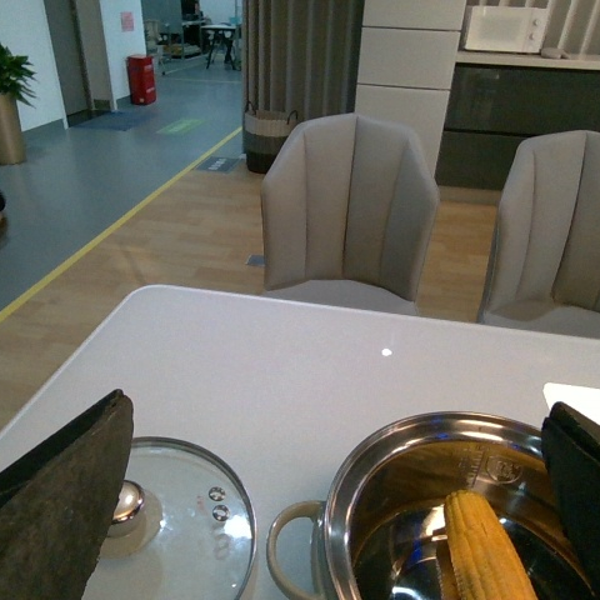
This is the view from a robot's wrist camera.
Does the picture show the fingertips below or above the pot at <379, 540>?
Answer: above
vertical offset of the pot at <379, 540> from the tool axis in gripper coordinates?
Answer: 28.1 centimeters down
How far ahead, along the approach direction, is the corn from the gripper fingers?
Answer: 11.7 centimeters
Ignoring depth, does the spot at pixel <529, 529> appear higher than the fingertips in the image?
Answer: no
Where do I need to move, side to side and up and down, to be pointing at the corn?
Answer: 11.9 centimeters right / 23.7 centimeters down
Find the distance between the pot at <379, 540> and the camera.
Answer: 38.7 centimeters
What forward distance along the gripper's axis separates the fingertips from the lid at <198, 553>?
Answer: 20.1 centimeters
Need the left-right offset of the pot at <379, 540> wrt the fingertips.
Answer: 6.1 centimeters right
